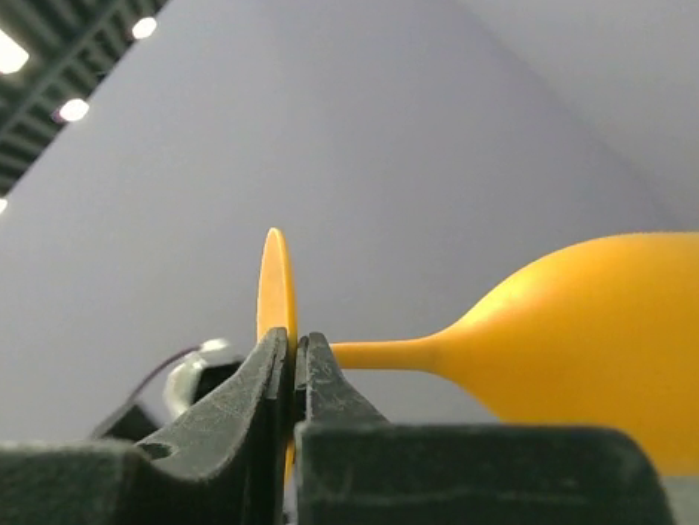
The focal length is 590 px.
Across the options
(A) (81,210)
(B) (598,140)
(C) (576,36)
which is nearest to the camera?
(C) (576,36)

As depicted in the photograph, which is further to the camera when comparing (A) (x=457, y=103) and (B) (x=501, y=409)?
(A) (x=457, y=103)

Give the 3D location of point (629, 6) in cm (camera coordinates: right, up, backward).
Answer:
(28.5, 26.1, -60.9)

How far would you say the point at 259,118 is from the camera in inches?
32.07

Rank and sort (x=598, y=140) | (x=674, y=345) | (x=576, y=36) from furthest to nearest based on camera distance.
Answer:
1. (x=598, y=140)
2. (x=576, y=36)
3. (x=674, y=345)

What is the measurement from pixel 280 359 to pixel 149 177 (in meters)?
0.746

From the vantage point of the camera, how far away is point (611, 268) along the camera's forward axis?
0.577 ft

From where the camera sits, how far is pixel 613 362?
0.531 ft

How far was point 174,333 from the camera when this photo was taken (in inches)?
32.42

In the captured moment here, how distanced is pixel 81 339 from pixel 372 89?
543 mm

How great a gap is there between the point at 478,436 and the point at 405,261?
0.826 metres

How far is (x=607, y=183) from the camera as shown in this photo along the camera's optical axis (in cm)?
88.5

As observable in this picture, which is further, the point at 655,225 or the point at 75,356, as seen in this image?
the point at 655,225

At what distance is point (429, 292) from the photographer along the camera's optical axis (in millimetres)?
866

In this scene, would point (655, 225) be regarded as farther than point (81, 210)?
Yes

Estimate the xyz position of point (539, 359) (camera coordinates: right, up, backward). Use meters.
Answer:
(0.053, -0.027, -0.168)

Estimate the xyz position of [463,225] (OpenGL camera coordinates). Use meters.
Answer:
(0.165, 0.054, -0.864)

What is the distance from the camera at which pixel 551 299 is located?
0.174 metres

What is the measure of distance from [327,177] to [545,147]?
32.1cm

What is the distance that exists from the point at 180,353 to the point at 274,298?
0.707 meters

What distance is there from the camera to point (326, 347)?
125 mm

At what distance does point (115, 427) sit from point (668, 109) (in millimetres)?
696

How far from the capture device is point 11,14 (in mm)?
2574
